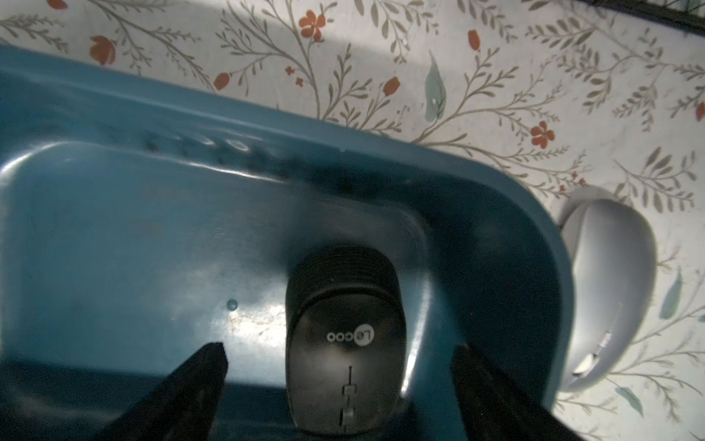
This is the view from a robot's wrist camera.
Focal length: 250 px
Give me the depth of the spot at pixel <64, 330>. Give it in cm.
around 12 cm
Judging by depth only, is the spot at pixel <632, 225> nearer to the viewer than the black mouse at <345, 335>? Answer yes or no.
no
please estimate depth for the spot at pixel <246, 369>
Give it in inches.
around 5 in
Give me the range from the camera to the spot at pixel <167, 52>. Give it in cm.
around 11 cm
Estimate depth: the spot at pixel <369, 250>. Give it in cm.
around 13 cm
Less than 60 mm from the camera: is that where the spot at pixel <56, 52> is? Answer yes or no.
no
